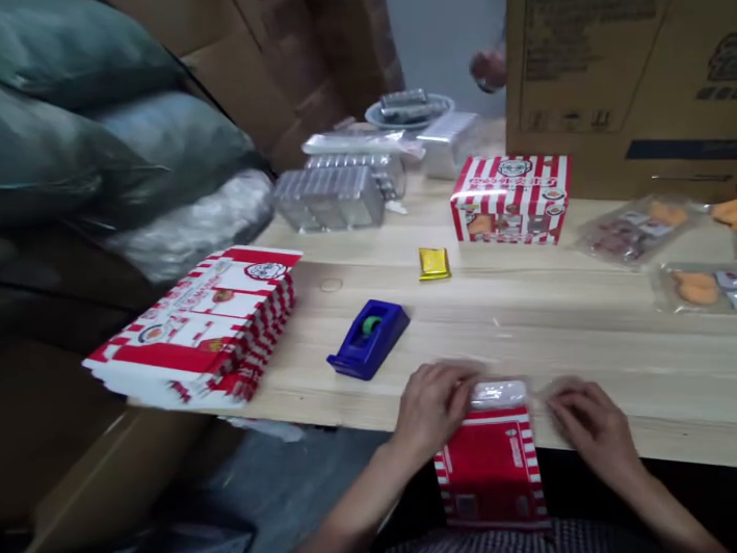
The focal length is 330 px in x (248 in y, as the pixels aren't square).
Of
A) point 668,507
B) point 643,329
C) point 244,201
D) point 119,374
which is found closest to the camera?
point 668,507

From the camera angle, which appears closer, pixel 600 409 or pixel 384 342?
pixel 600 409

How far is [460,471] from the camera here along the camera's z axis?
1.171 ft

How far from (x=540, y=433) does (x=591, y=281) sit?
34.1 cm

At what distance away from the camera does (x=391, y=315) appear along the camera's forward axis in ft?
1.684

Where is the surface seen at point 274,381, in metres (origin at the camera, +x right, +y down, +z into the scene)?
(-0.142, 0.221, 0.556)

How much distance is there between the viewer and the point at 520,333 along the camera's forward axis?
0.470 metres

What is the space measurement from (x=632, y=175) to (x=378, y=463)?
2.584 ft

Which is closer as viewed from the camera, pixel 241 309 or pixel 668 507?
pixel 668 507

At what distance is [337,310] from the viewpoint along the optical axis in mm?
641

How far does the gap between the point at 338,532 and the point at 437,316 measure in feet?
1.250

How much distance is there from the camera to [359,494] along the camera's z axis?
304mm

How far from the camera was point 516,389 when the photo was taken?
36.6 cm

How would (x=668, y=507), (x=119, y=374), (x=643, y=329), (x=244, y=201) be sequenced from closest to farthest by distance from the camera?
(x=668, y=507) → (x=643, y=329) → (x=119, y=374) → (x=244, y=201)

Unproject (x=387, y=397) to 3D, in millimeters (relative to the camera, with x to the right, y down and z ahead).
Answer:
(28, 240, 475)

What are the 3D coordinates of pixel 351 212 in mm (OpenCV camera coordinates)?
(-26, -179, 761)

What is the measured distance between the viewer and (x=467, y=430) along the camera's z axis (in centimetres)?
36.4

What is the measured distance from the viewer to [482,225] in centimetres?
61.8

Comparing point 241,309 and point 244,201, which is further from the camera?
point 244,201

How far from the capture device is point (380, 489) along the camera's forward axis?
29.8 cm

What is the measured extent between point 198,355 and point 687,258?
2.574 feet

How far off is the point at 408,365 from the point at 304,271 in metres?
0.362

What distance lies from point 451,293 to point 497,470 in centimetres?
36.9
